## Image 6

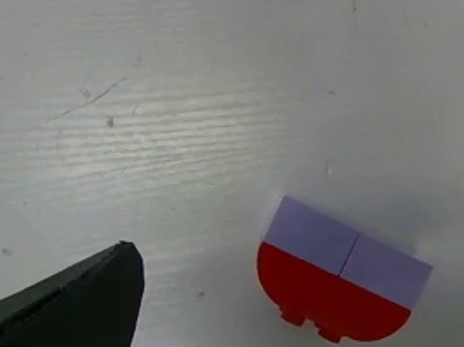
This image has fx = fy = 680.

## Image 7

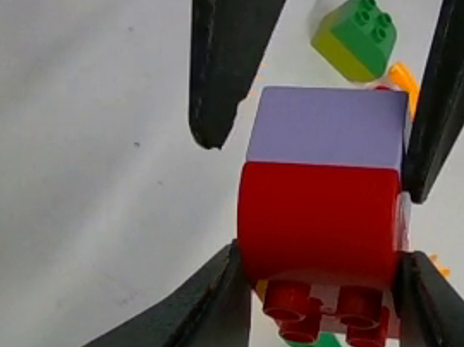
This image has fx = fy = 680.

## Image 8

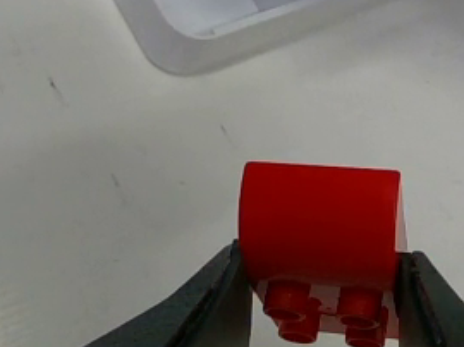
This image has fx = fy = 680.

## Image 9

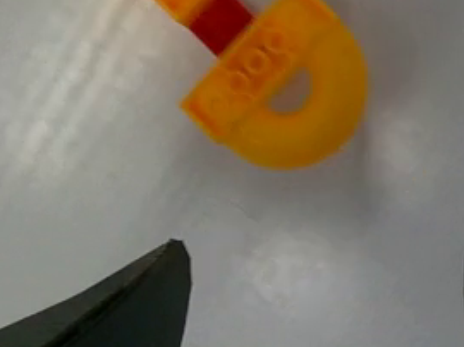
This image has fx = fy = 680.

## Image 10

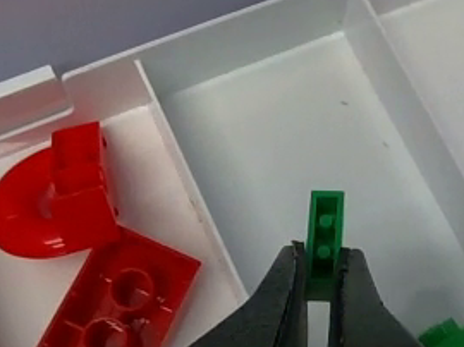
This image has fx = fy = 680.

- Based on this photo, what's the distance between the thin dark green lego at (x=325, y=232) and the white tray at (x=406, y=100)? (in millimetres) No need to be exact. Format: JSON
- {"estimate_mm": 101}
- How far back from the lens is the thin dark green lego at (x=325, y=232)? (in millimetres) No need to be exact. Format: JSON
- {"estimate_mm": 148}
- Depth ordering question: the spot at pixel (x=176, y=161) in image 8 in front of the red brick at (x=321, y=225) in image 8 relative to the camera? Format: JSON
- {"estimate": false}
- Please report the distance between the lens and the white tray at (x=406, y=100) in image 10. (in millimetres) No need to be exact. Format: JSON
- {"estimate_mm": 231}
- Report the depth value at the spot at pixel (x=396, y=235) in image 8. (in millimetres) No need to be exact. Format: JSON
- {"estimate_mm": 128}
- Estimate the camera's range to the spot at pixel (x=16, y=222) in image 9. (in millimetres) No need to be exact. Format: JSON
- {"estimate_mm": 226}
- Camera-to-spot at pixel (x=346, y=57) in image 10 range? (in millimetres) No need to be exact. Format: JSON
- {"estimate_mm": 259}
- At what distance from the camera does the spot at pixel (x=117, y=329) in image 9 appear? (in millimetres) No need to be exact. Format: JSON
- {"estimate_mm": 111}
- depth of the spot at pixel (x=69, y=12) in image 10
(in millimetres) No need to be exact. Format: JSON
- {"estimate_mm": 213}
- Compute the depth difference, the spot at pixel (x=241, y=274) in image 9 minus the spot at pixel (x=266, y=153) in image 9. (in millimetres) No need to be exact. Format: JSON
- {"estimate_mm": 44}
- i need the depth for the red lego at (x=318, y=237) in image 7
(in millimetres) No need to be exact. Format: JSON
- {"estimate_mm": 131}
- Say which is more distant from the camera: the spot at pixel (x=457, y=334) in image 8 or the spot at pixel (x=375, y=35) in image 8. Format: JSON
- {"estimate": "spot at pixel (x=375, y=35) in image 8"}
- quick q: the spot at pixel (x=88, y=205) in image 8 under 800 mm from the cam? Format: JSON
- {"estimate": true}
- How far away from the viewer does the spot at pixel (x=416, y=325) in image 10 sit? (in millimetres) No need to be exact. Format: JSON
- {"estimate_mm": 224}
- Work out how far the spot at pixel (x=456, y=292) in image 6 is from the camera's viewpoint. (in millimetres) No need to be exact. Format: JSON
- {"estimate_mm": 280}
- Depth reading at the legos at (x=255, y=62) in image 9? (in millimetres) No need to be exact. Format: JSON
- {"estimate_mm": 184}
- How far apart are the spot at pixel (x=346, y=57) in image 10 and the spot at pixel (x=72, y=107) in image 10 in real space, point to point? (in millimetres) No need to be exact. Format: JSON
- {"estimate_mm": 101}
